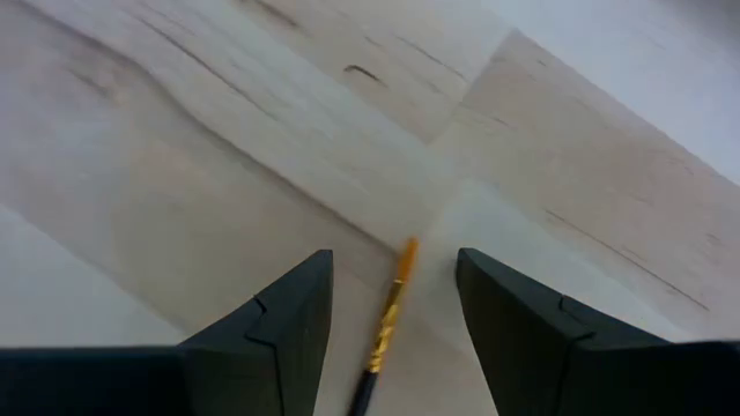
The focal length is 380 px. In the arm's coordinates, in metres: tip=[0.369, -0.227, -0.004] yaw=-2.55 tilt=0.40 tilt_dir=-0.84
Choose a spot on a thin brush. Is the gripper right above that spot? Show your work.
Thin brush: pixel (387, 324)
Spot straight below the gripper: (404, 268)
Error right in the image ≈ -0.005 m
Error up in the image ≈ -0.017 m
Image right, in the arm's axes = (cos(yaw), sin(yaw)) = (cos(-2.55), sin(-2.55)) = (-0.830, -0.558)
Image up, in the arm's axes = (-sin(yaw), cos(yaw)) = (0.558, -0.830)
Move = error right × image right + error up × image up = -0.005 × (-0.830, -0.558) + (-0.017) × (0.558, -0.830) = (-0.005, 0.017) m
Goal = tip + move = (0.369, -0.227) + (-0.005, 0.017) = (0.364, -0.210) m
Length of the move = √((-0.005)² + 0.017²) = 0.018 m
Lined up (within 0.02 m)? 0.018 < 0.02, so yes
